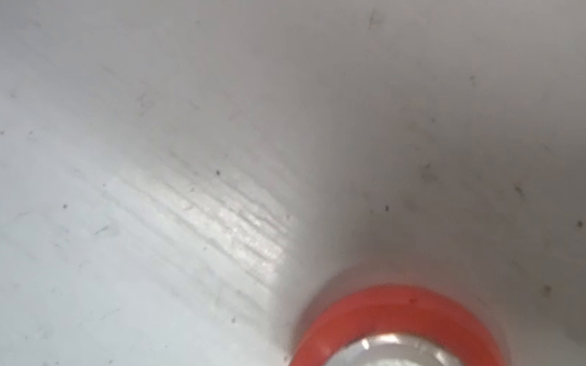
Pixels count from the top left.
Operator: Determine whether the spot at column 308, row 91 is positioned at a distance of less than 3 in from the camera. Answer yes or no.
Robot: no
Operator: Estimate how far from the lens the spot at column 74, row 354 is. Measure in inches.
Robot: 5.2 in
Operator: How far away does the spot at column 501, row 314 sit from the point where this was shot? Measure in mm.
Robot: 102 mm
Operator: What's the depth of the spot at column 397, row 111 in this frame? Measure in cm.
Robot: 9.5 cm
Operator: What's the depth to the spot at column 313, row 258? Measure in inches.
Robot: 4.3 in
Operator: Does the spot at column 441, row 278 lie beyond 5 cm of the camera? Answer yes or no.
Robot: yes
